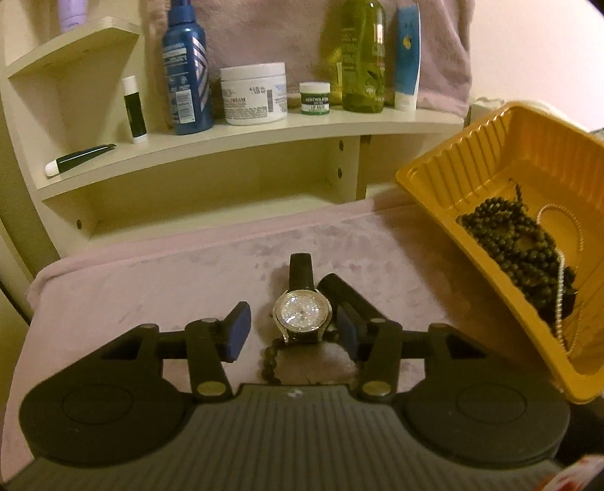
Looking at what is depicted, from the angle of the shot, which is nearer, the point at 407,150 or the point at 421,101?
the point at 421,101

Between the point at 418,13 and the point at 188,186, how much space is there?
0.348 metres

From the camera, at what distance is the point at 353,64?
0.797 feet

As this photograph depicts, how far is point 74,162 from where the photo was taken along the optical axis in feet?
0.695

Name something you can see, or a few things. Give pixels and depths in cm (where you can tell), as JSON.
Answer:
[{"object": "black-strapped watch", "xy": [302, 315], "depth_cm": 15.6}, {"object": "tray", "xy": [491, 151], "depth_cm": 25.7}, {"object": "pink blanket", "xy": [151, 287], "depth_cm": 20.9}, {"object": "white jar", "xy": [253, 94], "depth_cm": 22.2}, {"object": "small dark bead bracelet", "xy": [270, 359]}, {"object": "cream shelf", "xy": [264, 128], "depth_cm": 23.0}]

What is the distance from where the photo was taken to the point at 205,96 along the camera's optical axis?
8.81 inches

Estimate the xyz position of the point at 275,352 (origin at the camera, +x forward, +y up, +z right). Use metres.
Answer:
(0.160, -0.068, -0.012)

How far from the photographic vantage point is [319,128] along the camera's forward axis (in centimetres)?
23.6

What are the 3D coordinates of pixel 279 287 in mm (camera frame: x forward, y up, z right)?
(208, -36, -11)

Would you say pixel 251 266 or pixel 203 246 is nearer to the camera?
pixel 251 266

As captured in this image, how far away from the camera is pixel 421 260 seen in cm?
22.5

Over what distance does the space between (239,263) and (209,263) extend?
0.087 feet

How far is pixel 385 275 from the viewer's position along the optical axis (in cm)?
21.2

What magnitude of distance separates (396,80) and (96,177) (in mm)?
337

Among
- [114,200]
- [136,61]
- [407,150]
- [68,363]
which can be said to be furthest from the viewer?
[407,150]

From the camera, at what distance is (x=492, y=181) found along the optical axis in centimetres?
26.7

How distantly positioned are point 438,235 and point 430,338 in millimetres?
200

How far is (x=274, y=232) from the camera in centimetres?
26.5
